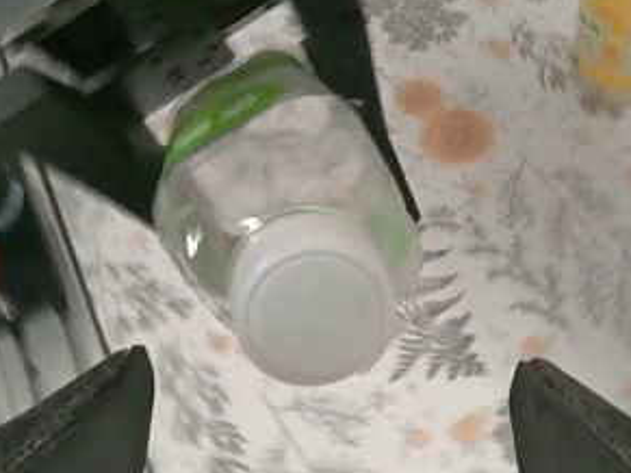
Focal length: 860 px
**Question:** Need depth of pixel (94, 376) from the camera. Use inches. No need to be exact.
**Answer:** about 5in

**Question:** What is the depth separation between the white cap at (317, 315) and pixel (196, 122), the farther of the two, in inches? No need to be exact.
**Answer:** about 3in

**Question:** So which is further, pixel (588, 313) or pixel (413, 135)?
**Answer:** pixel (413, 135)

**Question:** Let me know the depth of pixel (7, 98). Use inches. No need to be exact.
**Answer:** about 8in

**Question:** Where along the depth axis is pixel (616, 29), counting from the camera, in inches? No need to be exact.
**Answer:** about 19in

